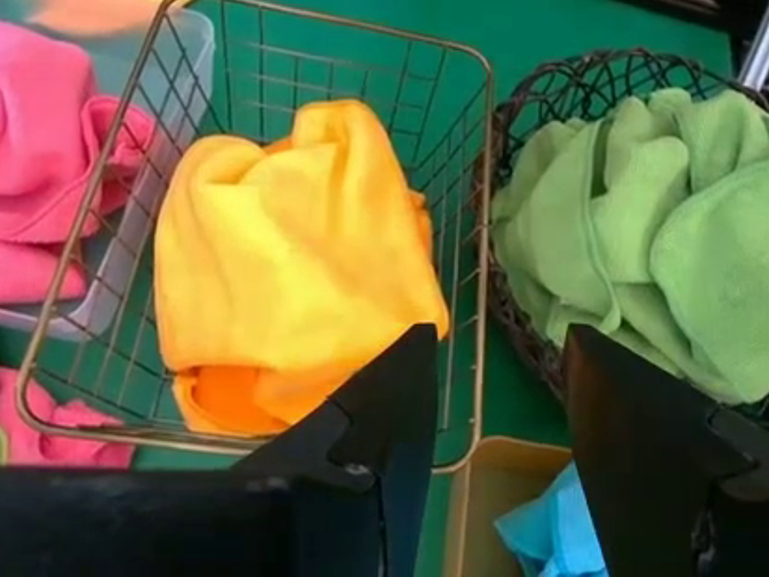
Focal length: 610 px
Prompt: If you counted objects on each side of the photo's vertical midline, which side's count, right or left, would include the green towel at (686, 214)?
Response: right

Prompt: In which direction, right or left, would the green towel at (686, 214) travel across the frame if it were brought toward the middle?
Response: left

